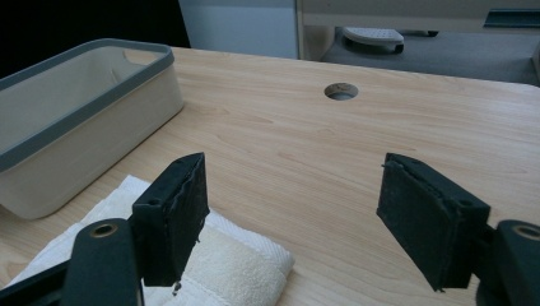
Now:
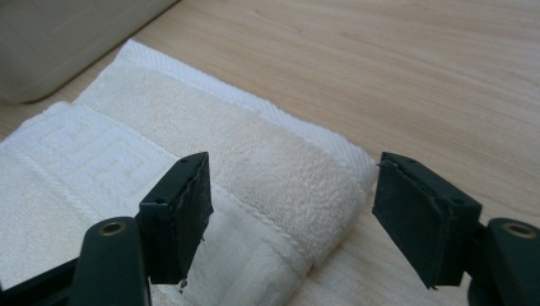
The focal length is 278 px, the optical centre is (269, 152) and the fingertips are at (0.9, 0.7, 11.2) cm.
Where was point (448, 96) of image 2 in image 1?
[345, 198]
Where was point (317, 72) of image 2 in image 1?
[260, 184]
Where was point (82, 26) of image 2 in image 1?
[88, 158]
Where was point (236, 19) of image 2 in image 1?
[203, 143]
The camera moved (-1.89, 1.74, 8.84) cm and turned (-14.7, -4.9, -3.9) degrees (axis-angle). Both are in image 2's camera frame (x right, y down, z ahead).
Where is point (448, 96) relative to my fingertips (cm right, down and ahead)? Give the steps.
Same point in image 1: (345, 198)
Lens distortion: small
With the camera's turn undone = (345, 198) rotated by (14.7, 4.9, 3.9) degrees = (369, 132)
Disparity in x = 369 − 448 = -79 px
Pixels from centre = 369 − 269 = 100 px
Depth = (focal length × move right − pixels from centre × move ahead) ÷ disparity = (278 × (-1.89) − 100 × 8.84) ÷ (-79) = (-525.42 − 884) ÷ (-79) = -1409.42 ÷ (-79) = 17.8 cm
Right of the camera = (x − centre x) × depth ÷ focal length = (448 − 269) × 17.8 ÷ 278 = 11.5 cm
Down from the camera = (y − centre y) × depth ÷ focal length = (96 − 152) × 17.8 ÷ 278 = -3.6 cm
From the fingertips = (right, down, depth) − fingertips = (11.5, -3.6, 17.8) − (0.9, 0.7, 11.2) = (10.6, -4.3, 6.6) cm
Is that point where the fingertips would close? no
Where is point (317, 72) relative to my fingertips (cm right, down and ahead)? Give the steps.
Same point in image 1: (260, 184)
Lens distortion: small
With the camera's turn undone = (260, 184) rotated by (14.7, 4.9, 3.9) degrees = (284, 112)
Disparity in y = 112 − 72 = 40 px
Pixels from centre = 112 − 152 = -40 px
Depth = (focal length × move down − pixels from centre × move ahead) ÷ disparity = (278 × 1.74 − (-40) × 8.84) ÷ 40 = (483.72 − (-353.6)) ÷ 40 = 837.32 ÷ 40 = 20.9 cm
Right of the camera = (x − centre x) × depth ÷ focal length = (317 − 269) × 20.9 ÷ 278 = 3.6 cm
Down from the camera = (y − centre y) × depth ÷ focal length = (72 − 152) × 20.9 ÷ 278 = -6.0 cm
From the fingertips = (right, down, depth) − fingertips = (3.6, -6.0, 20.9) − (0.9, 0.7, 11.2) = (2.7, -6.7, 9.7) cm
Is that point where the fingertips would close? no
